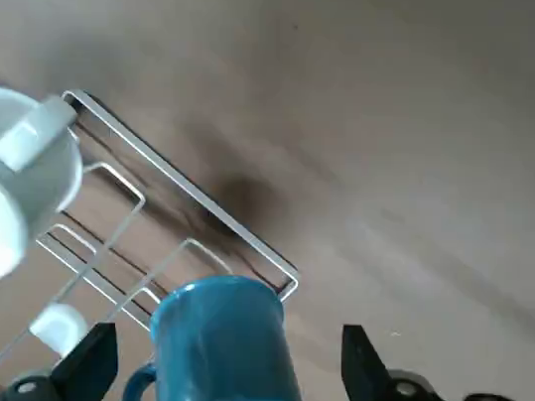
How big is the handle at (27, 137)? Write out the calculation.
Physical size: about 3.7 cm
Endpoints: (3, 161), (64, 102)
Size in pixels = sqrt((64 - 3)^2 + (161 - 102)^2) = 85 px
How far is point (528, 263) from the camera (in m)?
0.273
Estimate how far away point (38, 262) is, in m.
0.351
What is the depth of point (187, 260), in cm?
32.2
